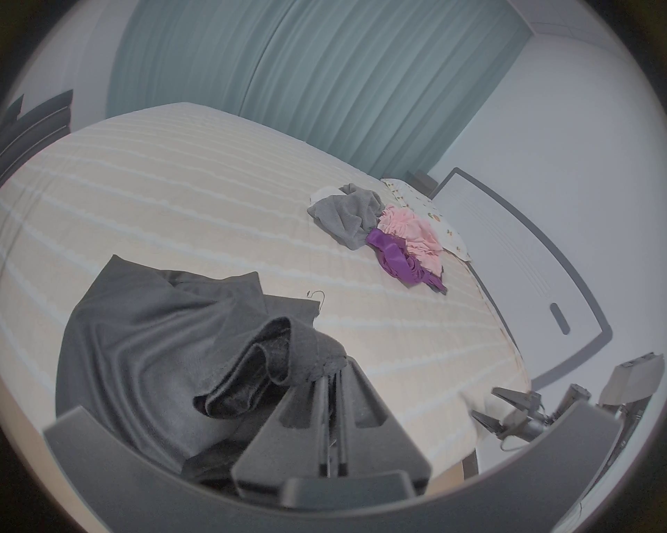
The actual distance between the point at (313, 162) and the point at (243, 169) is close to 42.3 centimetres.
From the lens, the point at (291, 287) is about 26.2 centimetres away.
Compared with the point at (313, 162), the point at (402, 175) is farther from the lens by 80.8 centimetres.
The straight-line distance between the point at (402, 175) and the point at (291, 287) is 173.8 centimetres.
